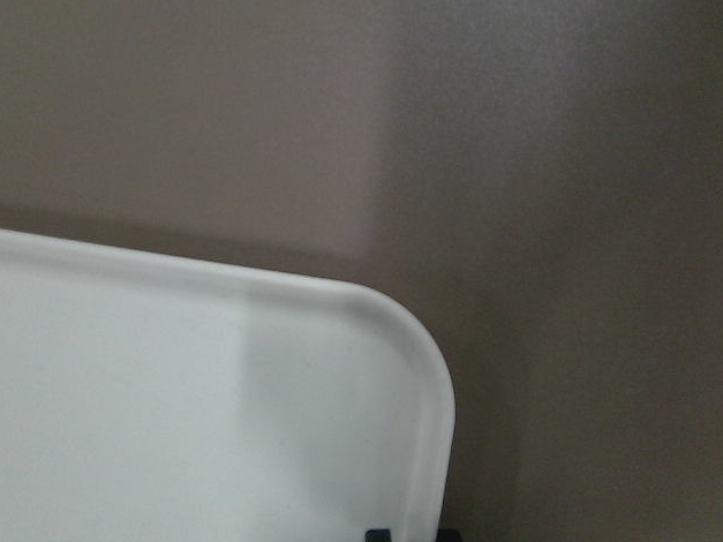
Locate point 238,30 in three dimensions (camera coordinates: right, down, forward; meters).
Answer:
(-0.040, -0.078, 0.172)

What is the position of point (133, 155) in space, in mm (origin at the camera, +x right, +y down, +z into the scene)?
(-76, -38, 177)

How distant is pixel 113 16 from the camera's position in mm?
180

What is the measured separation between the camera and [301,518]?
16.6cm

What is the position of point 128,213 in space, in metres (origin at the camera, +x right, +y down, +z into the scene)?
(-0.077, -0.019, 0.177)

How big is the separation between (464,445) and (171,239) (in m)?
0.113

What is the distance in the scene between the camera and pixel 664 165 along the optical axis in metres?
0.151

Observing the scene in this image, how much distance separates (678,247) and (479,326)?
6.0cm

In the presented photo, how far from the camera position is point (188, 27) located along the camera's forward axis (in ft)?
0.575

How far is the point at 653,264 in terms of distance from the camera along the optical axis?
0.150 meters

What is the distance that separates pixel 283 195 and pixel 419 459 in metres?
0.091

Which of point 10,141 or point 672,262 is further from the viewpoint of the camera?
point 10,141

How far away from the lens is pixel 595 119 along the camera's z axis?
0.154 metres

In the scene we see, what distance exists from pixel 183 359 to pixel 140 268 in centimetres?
3.2

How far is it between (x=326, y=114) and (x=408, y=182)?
34 millimetres

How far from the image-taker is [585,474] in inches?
5.98

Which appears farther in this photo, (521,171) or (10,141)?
(10,141)

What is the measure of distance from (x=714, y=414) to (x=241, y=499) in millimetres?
141

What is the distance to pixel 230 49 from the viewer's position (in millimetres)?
173

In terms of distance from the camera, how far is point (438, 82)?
16.2 centimetres
